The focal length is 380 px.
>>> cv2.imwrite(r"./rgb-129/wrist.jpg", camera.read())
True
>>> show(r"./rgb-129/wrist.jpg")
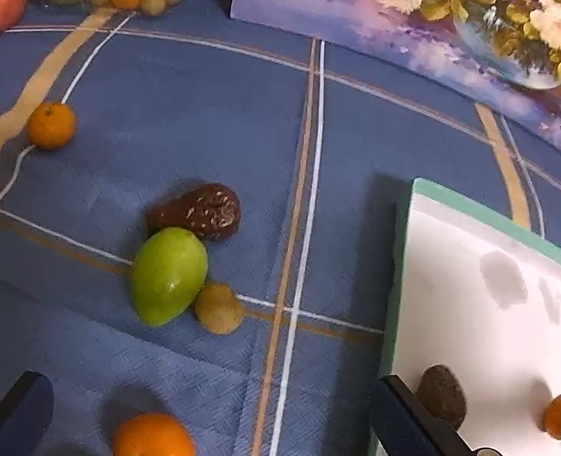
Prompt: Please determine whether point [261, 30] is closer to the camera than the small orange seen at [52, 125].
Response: no

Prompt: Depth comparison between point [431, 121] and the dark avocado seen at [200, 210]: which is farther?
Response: point [431, 121]

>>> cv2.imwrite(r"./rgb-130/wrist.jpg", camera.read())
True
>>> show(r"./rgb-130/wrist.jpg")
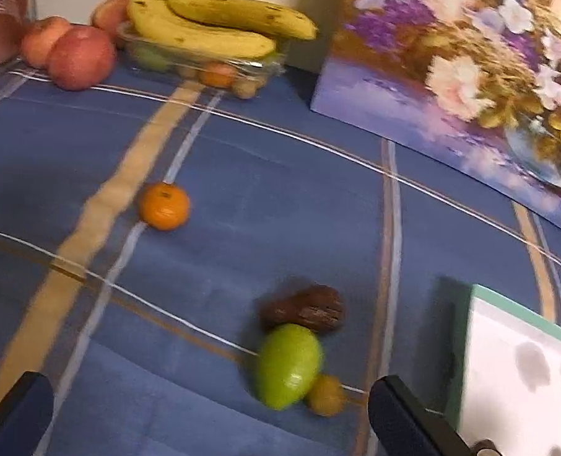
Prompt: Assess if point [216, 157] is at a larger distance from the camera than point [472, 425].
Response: yes

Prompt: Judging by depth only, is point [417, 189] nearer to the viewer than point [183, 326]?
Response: no

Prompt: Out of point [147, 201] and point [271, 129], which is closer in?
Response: point [147, 201]

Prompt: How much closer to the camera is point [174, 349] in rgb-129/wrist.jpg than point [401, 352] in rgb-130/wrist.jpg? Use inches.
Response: 3.0 inches

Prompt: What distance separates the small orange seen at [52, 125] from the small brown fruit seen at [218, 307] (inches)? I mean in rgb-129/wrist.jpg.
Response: 6.4 inches

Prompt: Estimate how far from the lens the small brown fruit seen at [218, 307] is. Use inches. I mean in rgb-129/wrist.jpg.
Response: 7.2 inches

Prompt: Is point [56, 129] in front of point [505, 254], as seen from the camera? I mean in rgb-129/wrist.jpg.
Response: yes

